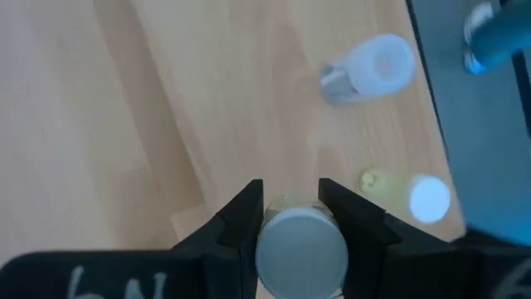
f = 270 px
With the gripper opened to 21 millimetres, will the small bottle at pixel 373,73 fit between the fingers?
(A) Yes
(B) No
B
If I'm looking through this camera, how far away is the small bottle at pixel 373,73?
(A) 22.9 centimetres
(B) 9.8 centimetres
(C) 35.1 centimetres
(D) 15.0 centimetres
D
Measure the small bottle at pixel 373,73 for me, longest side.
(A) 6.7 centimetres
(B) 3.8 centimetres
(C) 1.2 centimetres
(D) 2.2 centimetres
A
